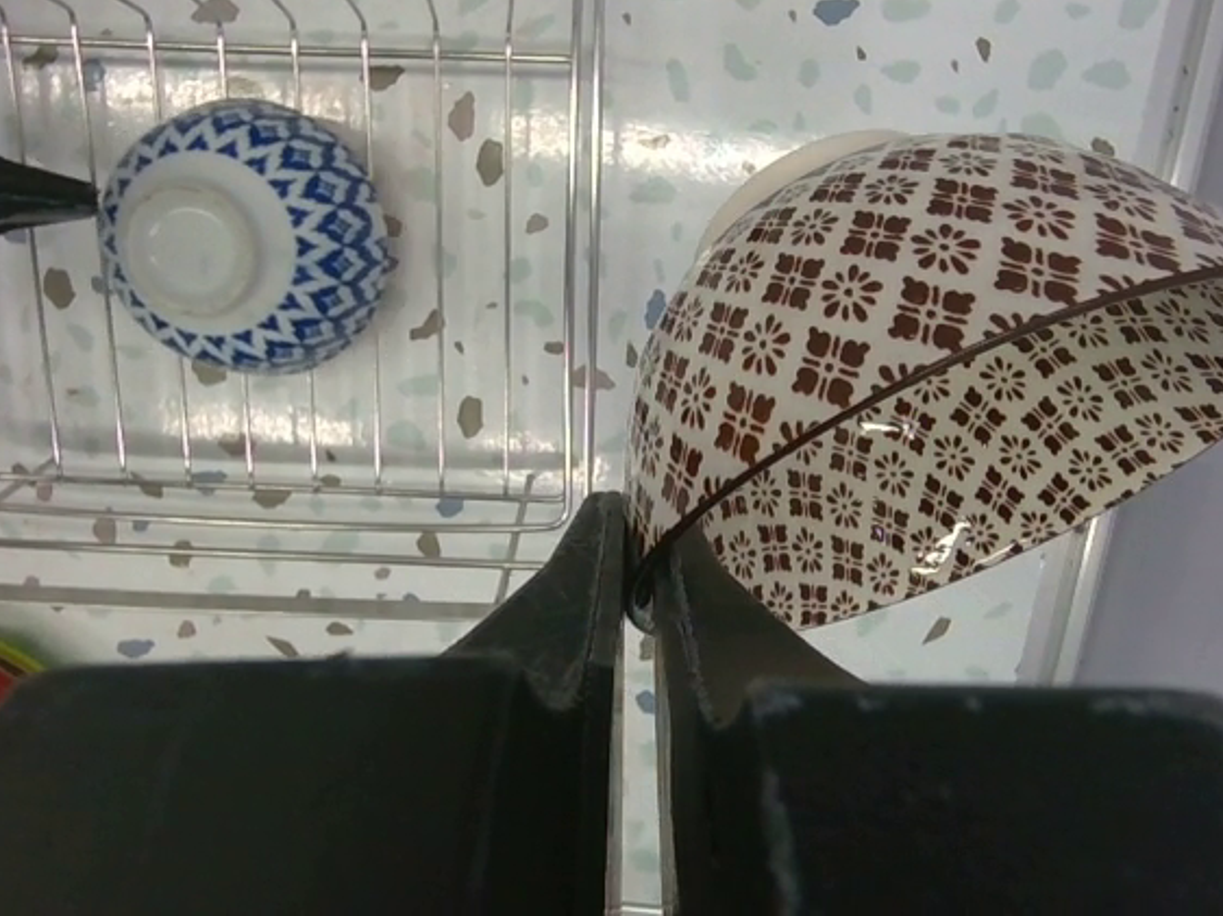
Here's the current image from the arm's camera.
Input: Please tell me the depth of the blue-white bowl at 246,251 as seen from the camera.
Output: ~0.322m
Input: width check, the blue-white bowl at 246,251 vs 0.058m: is it wider
Output: yes
